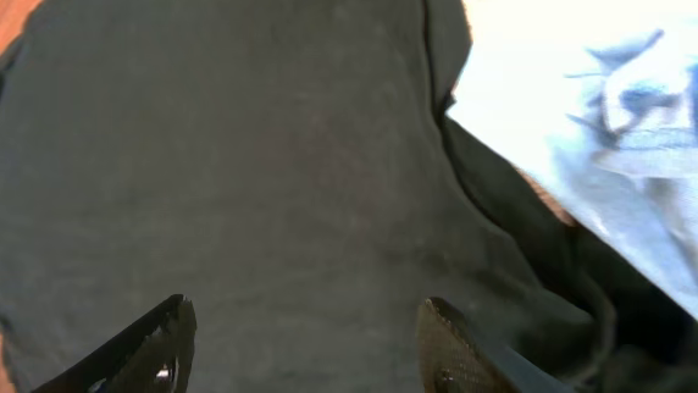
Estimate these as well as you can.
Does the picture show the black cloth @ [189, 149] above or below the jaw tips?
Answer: above
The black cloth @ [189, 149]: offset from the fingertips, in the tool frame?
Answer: left: 3.1 inches, down: 1.0 inches and forward: 7.0 inches
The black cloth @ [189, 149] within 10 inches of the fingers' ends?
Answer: yep
